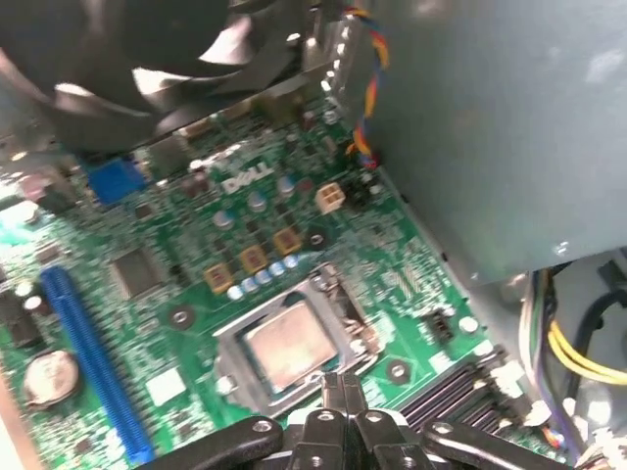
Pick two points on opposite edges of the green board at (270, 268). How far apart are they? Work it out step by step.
True span: about 15.9 cm
Opposite edges: (113, 361), (394, 196)
Apparent span = sqrt((394 - 113)^2 + (361 - 196)^2) = 326 px
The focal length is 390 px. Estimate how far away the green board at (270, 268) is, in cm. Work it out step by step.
Depth = focal length * true span / apparent span = 390 * 15.9 / 326 = 19.0 cm
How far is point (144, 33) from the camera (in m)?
0.104
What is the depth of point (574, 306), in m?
0.216
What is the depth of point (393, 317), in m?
0.192
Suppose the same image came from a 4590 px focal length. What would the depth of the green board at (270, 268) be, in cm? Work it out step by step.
Depth = focal length * true span / apparent span = 4590 * 15.9 / 326 = 223.9 cm
